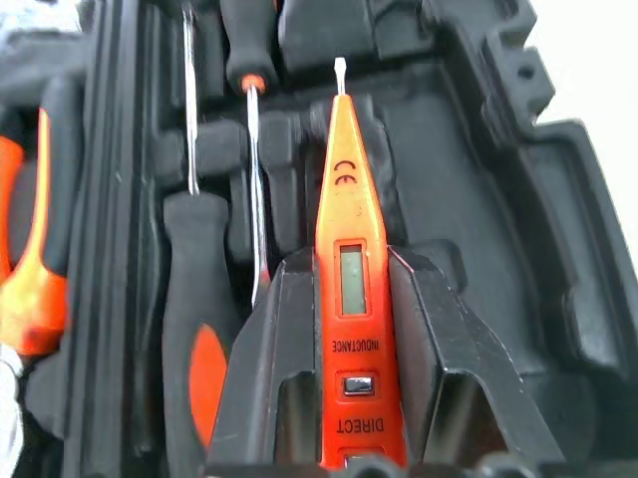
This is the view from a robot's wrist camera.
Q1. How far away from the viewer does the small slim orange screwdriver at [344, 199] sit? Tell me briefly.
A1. Around 9.4 centimeters.

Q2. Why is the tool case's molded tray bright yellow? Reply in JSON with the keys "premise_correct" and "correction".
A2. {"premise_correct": false, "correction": "The molded tray is black, not yellow."}

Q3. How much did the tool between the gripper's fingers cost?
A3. I can't tell its price from the photo.

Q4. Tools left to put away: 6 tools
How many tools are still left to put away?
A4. 6 tools

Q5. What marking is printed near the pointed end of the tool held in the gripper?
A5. A black CE mark is printed there.

